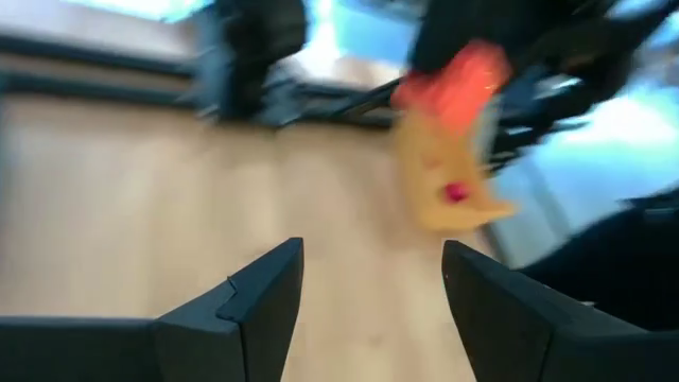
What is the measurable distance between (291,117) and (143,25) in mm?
251

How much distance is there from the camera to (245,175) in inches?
17.03

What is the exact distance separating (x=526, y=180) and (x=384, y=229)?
204.7 centimetres

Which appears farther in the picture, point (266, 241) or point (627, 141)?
point (627, 141)

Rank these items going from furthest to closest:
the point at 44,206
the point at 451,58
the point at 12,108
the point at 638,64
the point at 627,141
the point at 627,141, the point at 12,108, the point at 44,206, the point at 638,64, the point at 451,58

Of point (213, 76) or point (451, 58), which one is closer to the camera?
point (451, 58)

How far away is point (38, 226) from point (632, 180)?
11.422 feet

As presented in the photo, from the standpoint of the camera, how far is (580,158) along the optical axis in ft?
8.66

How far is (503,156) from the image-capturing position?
735 millimetres

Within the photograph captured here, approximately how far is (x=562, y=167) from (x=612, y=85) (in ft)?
8.79

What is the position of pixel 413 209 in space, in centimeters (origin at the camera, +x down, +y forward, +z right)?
(2.2, 49.8, 10.2)

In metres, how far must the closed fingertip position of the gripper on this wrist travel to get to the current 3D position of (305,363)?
0.29

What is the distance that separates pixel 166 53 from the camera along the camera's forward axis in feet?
1.56

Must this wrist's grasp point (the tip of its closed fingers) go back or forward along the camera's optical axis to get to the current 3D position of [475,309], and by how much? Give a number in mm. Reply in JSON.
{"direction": "back", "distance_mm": 26}

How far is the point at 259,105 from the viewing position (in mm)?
460

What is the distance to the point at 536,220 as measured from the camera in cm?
201.0

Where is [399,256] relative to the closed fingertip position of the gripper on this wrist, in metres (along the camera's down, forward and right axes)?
(0.065, 0.359, 0.067)

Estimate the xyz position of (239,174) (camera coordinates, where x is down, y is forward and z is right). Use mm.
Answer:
(-25, 428, -129)

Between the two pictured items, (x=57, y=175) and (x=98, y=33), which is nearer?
(x=57, y=175)

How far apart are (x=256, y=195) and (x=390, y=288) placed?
20.5 cm

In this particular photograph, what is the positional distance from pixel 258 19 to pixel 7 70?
0.28 m

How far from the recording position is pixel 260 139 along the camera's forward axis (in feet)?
1.55

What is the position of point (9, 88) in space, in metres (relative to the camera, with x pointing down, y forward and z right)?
(-0.112, 0.362, -0.355)

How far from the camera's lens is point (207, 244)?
14.49 inches

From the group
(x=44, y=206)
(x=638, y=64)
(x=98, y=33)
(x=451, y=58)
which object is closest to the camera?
(x=451, y=58)

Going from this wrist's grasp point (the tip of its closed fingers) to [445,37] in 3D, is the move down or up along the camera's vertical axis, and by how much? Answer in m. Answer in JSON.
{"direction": "up", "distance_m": 0.086}

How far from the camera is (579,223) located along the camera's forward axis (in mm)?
2181
